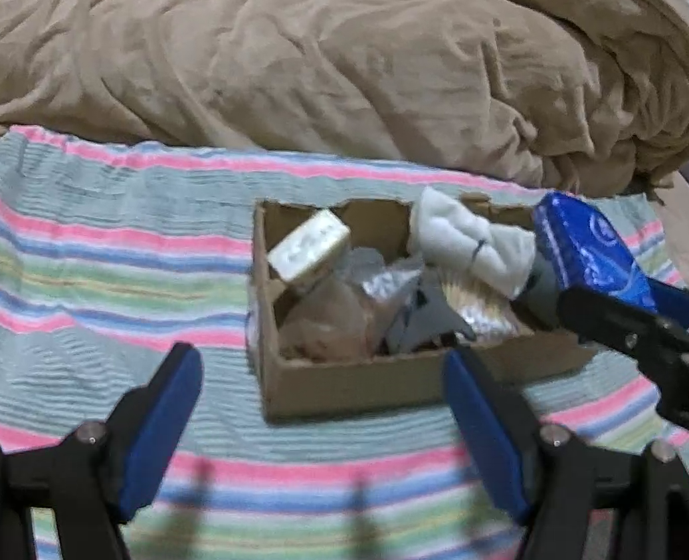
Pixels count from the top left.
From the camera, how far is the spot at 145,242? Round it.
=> 28 cm
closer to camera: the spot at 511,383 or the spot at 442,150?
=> The spot at 511,383
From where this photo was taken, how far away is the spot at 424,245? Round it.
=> 27 cm
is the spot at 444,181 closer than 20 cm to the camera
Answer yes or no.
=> No
